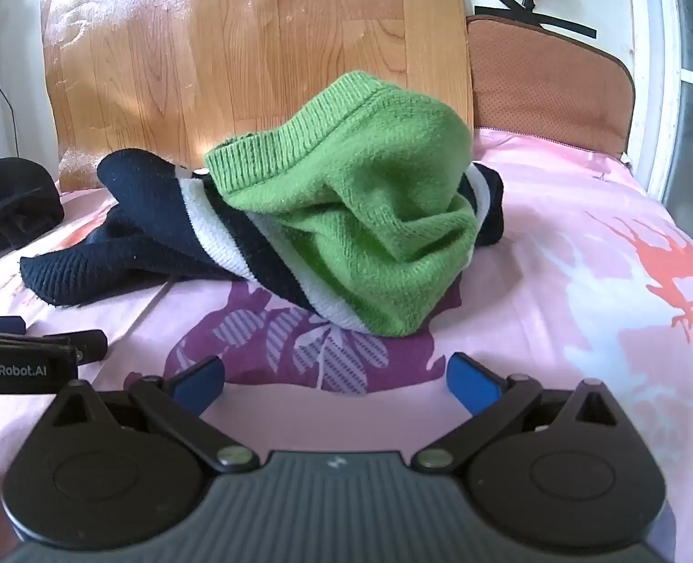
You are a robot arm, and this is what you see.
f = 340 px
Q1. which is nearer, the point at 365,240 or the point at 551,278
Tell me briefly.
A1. The point at 365,240 is nearer the lens.

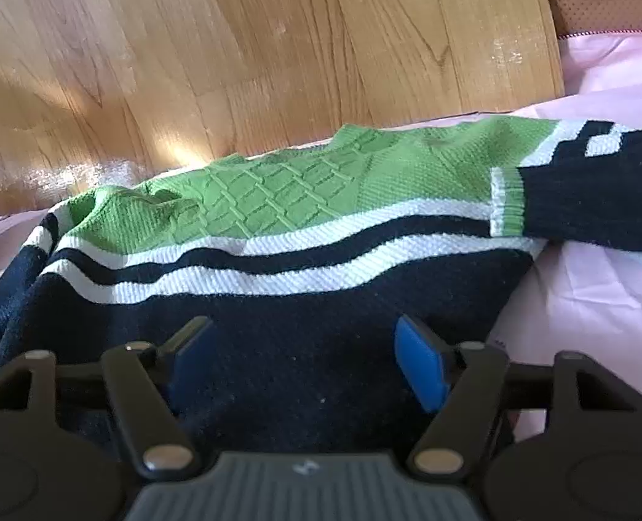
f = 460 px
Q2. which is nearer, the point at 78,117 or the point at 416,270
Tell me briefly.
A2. The point at 416,270 is nearer the lens.

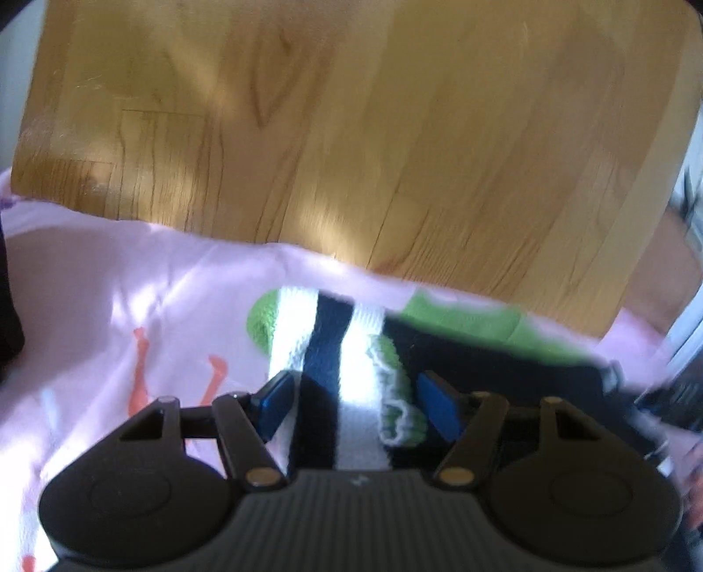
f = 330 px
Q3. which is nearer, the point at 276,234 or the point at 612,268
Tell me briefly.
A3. The point at 276,234 is nearer the lens.

